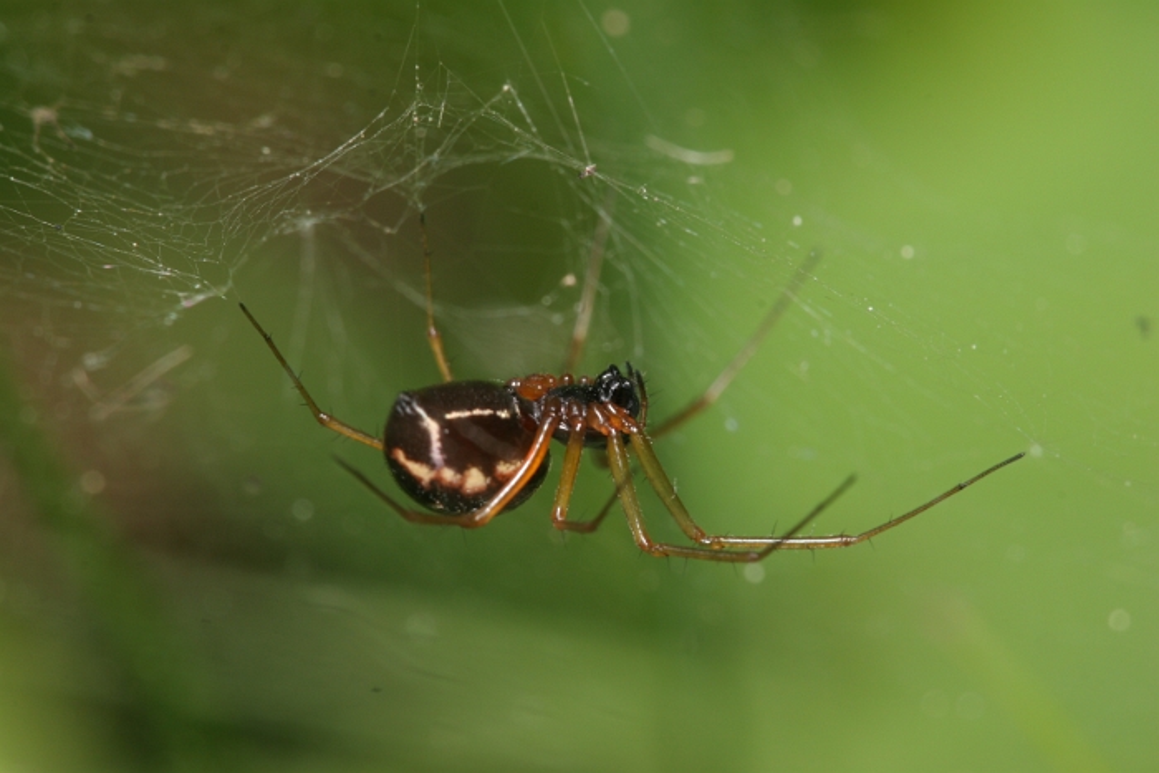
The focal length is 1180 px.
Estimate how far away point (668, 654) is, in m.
0.031
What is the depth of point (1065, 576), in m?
0.029
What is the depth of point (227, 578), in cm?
3.3
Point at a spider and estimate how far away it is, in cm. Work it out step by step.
Pixel: (538, 409)
Endpoints: (307, 403), (1022, 456)
Size in the image = √((1022 − 307)² + (456 − 403)²) = 717 px
Actual size ≈ 1.6 cm
Distance = focal length × actual size ÷ size in the image = 1180 × 1.6 ÷ 717 = 2.6 cm
